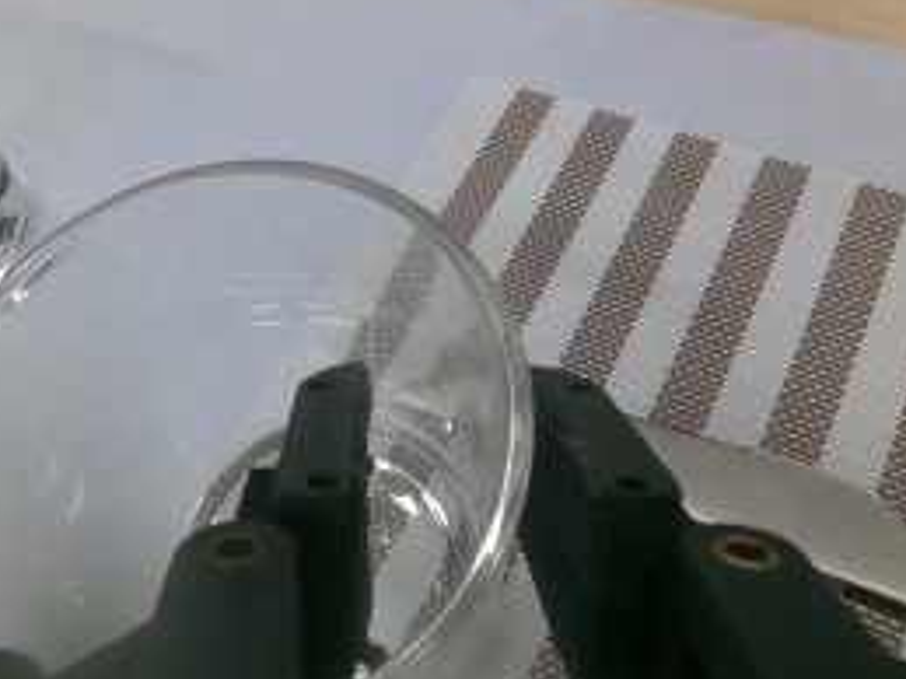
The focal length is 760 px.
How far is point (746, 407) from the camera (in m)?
0.162
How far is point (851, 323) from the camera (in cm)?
16.7
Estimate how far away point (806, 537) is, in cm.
14.5
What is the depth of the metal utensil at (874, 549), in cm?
15.0
